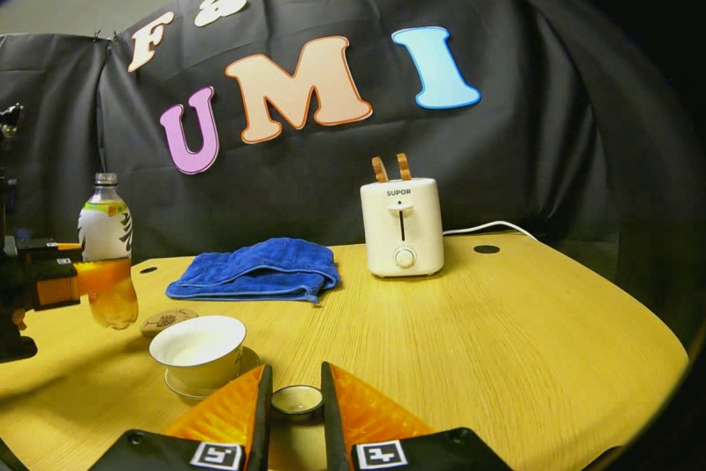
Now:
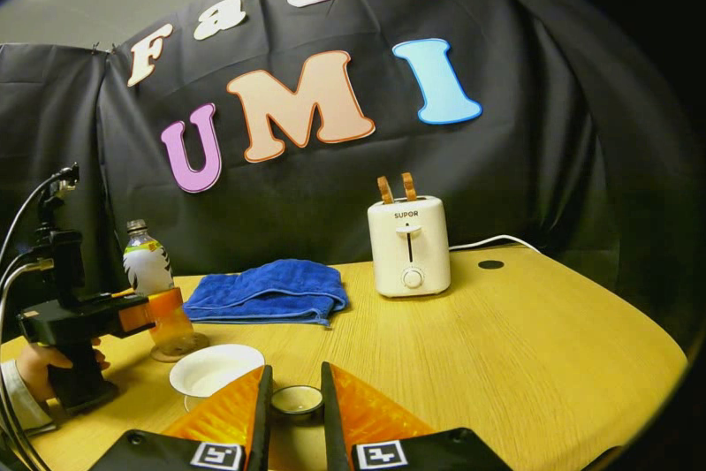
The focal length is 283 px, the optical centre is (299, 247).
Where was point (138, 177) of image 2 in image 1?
[136, 159]
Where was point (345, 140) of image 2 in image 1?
[342, 122]
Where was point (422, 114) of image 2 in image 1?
[420, 99]
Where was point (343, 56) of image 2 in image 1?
[341, 41]
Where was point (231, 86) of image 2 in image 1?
[230, 69]
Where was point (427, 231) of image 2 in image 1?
[419, 209]
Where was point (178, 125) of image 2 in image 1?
[177, 108]
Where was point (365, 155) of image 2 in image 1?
[362, 138]
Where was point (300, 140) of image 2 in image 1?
[297, 123]
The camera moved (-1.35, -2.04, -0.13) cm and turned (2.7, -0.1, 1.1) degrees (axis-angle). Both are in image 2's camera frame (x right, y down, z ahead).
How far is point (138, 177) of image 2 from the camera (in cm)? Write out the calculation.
In image 1: (136, 159)
Lens distortion: too large to triangulate
Estimated depth ≈ 93.8 cm
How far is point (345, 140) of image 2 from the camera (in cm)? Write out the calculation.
In image 1: (342, 122)
Lens distortion: too large to triangulate
Estimated depth ≈ 65.1 cm
